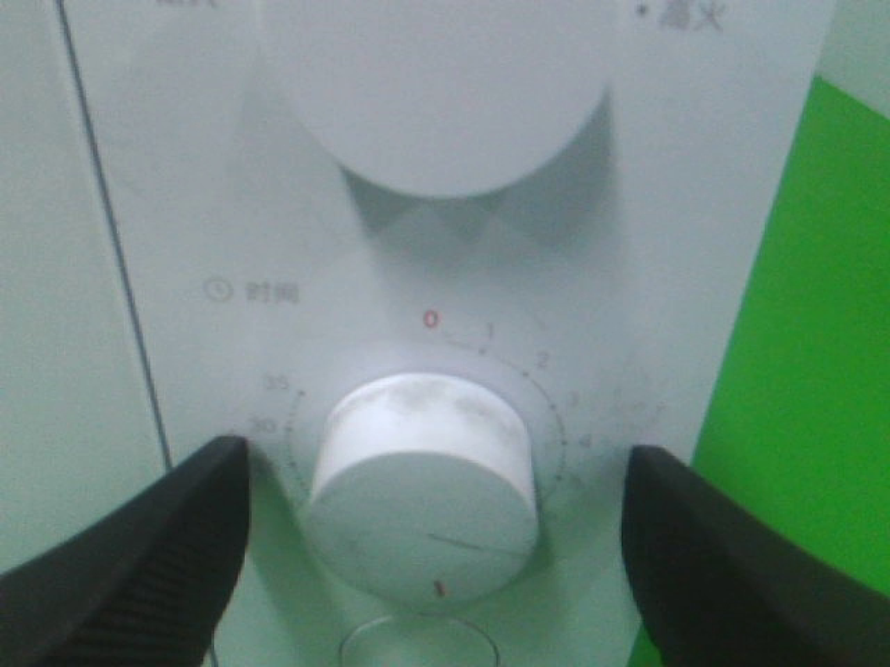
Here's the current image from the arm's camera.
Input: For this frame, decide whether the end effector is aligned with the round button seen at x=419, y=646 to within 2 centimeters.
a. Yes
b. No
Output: b.
